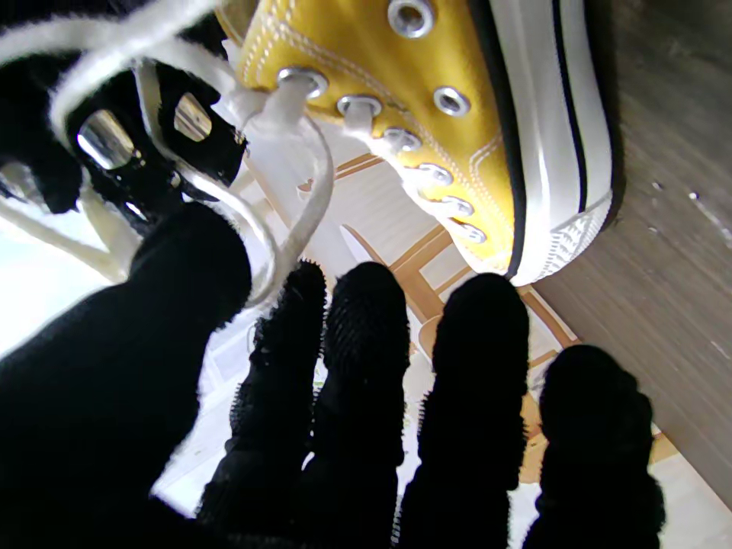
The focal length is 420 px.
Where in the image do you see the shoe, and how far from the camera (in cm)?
(461, 123), 10.0 cm

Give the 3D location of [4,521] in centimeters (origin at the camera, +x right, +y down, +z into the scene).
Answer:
(-3.9, 2.7, 4.1)

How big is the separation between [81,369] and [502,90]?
3.68 inches

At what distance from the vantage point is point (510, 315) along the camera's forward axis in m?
0.10

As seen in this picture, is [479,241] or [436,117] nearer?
[436,117]

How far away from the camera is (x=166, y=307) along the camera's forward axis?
67mm

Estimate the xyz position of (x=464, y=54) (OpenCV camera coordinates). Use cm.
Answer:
(1.9, -4.3, 8.4)

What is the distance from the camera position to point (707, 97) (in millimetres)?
85

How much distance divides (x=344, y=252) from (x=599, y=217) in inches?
13.48

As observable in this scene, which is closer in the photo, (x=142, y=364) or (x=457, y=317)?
(x=142, y=364)

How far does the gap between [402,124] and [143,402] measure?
0.271ft

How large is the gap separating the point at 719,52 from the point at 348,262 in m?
0.40

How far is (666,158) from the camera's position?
107 millimetres

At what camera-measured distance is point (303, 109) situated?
0.09 m

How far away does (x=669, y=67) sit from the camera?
0.09 meters

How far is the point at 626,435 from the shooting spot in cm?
9.2

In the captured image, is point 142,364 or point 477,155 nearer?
point 142,364

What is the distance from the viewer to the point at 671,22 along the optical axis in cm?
8.1
